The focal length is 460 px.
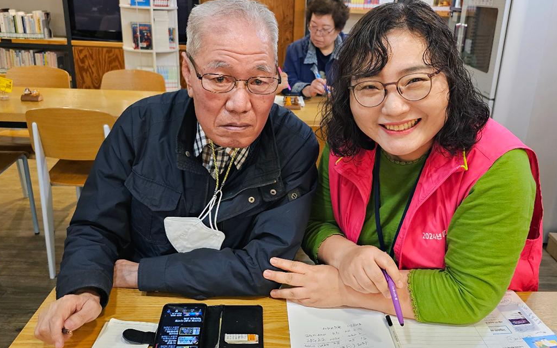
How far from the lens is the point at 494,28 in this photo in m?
2.86

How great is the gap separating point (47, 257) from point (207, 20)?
7.40ft

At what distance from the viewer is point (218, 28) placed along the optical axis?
3.58ft

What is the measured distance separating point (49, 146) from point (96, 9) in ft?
11.1

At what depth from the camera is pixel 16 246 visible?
9.52 feet

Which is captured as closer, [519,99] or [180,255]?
[180,255]

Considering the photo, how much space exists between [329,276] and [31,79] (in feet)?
11.4

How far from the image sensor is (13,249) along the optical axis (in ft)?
9.41

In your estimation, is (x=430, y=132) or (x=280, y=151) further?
(x=280, y=151)

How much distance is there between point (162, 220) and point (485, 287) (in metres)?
0.82

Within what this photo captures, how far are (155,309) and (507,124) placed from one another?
2.64 m

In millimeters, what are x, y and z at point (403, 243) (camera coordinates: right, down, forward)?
(302, 169, 1101)

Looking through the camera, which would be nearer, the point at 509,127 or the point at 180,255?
the point at 180,255

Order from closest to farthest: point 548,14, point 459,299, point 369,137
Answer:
point 459,299
point 369,137
point 548,14

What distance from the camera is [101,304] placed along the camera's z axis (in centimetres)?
103

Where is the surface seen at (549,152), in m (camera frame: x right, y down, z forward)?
(1.76, -0.14, 2.90)

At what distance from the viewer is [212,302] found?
1.06 meters

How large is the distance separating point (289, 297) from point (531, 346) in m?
0.51

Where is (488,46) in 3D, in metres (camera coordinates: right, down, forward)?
(1.38, -0.84, 2.94)

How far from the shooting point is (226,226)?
1.26 meters

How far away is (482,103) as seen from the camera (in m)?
1.06

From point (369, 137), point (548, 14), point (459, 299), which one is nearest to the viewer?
point (459, 299)

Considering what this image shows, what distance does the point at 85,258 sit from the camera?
1101 mm
